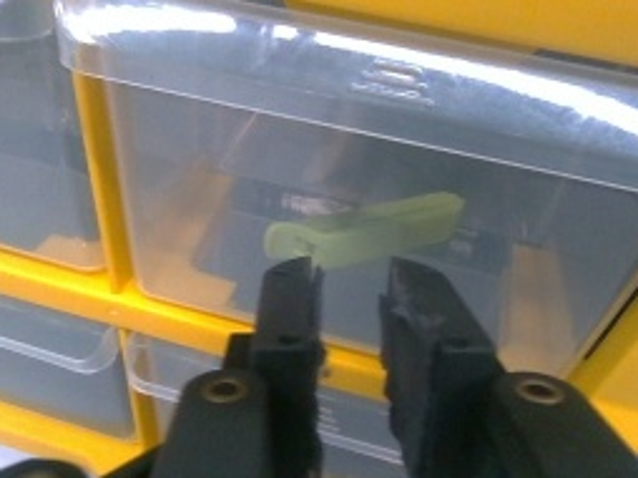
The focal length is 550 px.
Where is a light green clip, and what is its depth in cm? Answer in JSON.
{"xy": [375, 232], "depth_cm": 9.5}
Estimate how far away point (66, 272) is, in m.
0.15
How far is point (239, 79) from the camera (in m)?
0.09
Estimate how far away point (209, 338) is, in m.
0.15
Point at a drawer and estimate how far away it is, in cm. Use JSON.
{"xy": [365, 476], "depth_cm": 18.8}
